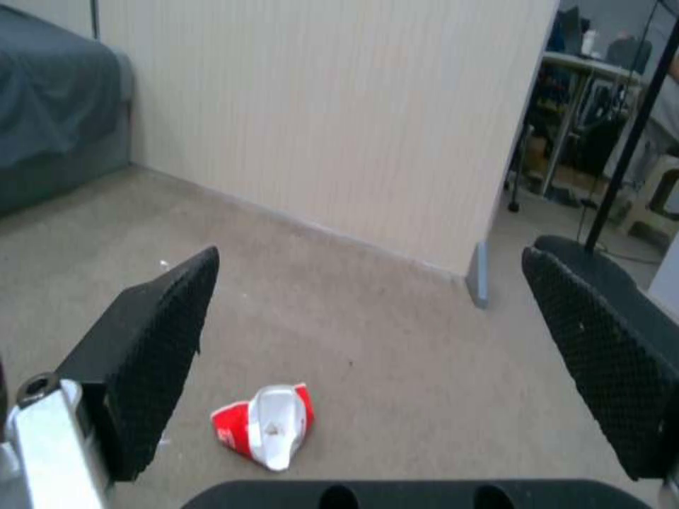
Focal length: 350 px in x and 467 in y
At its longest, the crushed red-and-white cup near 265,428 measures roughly 0.136 m.
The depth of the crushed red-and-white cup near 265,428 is 0.504 m.
